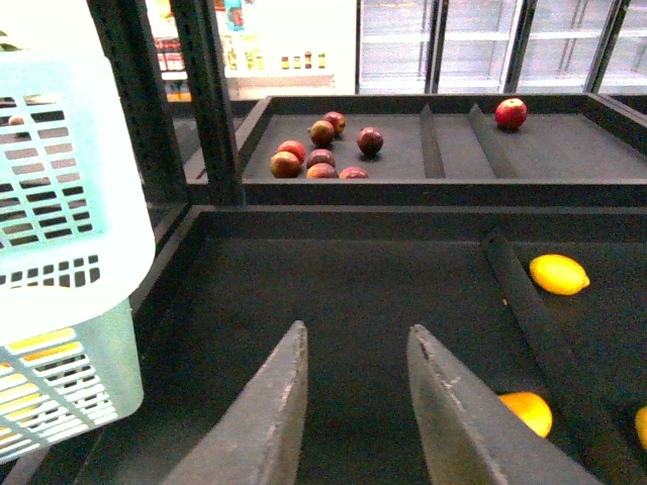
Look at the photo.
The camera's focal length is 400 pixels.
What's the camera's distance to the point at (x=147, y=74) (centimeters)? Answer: 77.2
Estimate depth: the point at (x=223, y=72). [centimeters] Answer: 77.6
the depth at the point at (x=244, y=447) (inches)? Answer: 2.8
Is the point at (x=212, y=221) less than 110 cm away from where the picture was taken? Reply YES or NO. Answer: YES
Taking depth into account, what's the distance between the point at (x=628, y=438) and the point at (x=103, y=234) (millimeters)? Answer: 447
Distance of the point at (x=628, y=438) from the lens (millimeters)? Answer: 74
